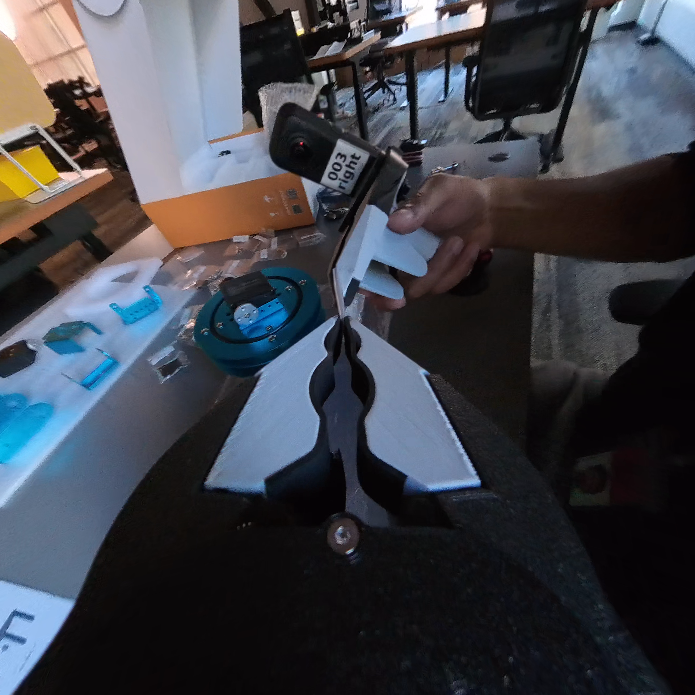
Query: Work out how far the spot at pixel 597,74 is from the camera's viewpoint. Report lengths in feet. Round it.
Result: 10
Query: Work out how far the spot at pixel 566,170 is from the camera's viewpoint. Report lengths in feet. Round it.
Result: 6
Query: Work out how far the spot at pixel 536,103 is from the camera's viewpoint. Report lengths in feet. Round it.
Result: 6
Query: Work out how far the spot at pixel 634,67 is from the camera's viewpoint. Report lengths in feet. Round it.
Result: 9
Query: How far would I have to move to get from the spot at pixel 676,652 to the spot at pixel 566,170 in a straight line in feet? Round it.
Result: 8
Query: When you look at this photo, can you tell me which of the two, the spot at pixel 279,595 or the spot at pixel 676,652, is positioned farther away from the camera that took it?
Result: spot at pixel 676,652
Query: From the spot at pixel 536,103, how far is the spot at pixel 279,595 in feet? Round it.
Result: 8
